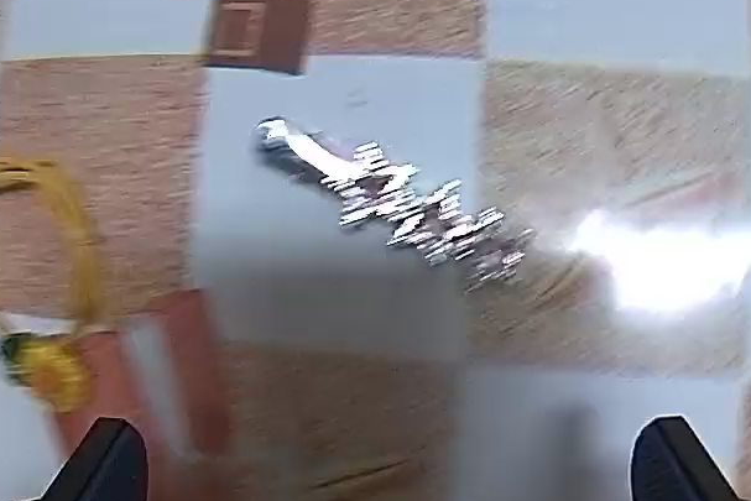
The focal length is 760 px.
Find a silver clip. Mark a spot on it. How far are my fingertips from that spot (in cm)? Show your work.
Where the fingertips would meet: pixel (394, 442), depth: about 12.9 cm
Silver clip: pixel (394, 212), depth: about 16.6 cm
Forward = object depth - fingertip depth = 16.6 - 12.9 = 3.7 cm
Right of the fingertips: about 0.0 cm
Down from the fingertips: about -4.1 cm
Distance = sqrt(forward^2 + right^2 + down^2) = sqrt(3.7^2 + 0.0^2 + (-4.1)^2) = 5.5 cm
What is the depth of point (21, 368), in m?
0.170
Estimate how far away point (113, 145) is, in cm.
17.8
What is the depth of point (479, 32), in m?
0.167
